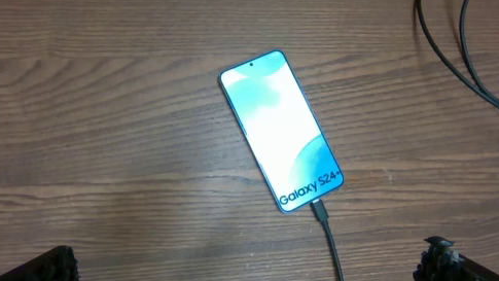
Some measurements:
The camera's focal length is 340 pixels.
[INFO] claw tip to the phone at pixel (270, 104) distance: 10 in
